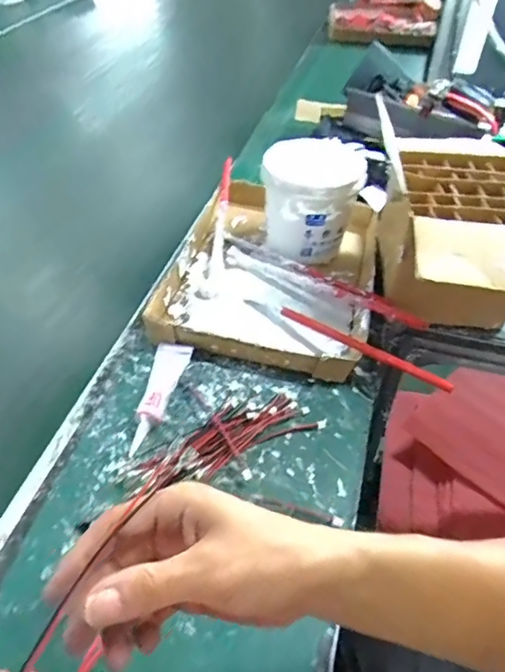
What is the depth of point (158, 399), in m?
0.494
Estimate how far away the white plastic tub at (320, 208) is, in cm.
65.3
